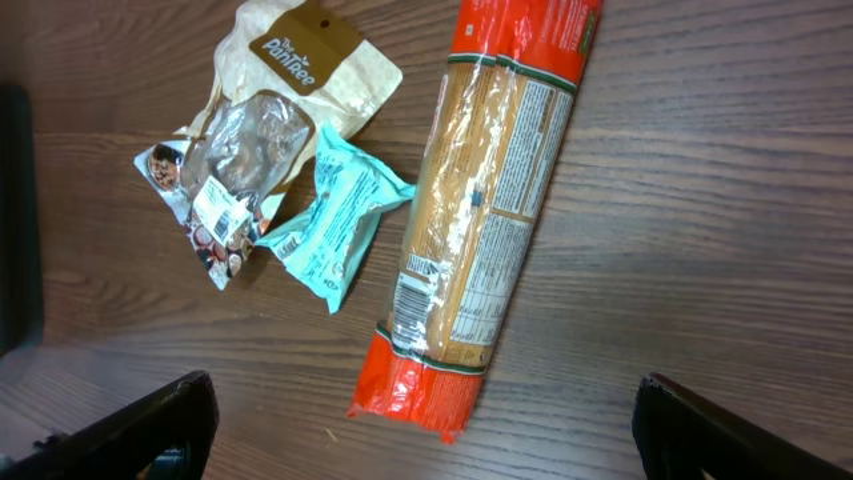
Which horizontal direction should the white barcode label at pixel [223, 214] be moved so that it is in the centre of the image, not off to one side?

Right

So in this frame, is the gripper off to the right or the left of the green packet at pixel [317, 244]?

Right

